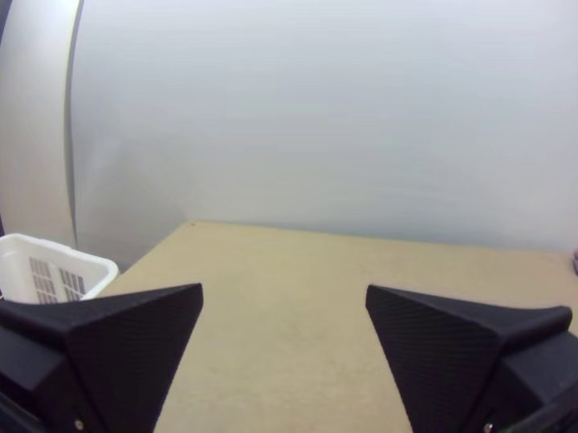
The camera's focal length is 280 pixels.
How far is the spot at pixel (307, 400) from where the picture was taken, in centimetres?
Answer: 19.5 cm.
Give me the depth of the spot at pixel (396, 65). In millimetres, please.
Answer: 478 mm.
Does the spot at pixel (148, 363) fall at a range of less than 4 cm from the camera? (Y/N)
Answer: N.
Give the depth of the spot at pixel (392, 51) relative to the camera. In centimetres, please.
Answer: 46.9 cm.
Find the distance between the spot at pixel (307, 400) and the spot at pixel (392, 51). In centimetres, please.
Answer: 59.8 cm.
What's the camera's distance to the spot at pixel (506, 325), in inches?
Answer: 1.7 in.
